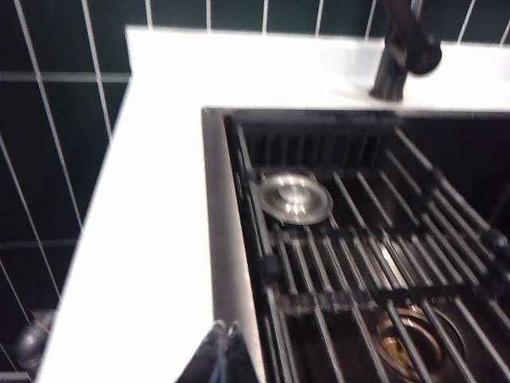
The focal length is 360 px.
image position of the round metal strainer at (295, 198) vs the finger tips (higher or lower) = higher
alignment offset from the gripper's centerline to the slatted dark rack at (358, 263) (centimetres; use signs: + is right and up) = (10.1, -15.0)
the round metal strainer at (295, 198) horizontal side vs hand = right
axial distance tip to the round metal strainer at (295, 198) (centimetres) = 27.3
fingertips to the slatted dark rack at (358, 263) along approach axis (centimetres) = 20.9
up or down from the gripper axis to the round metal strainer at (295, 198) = down
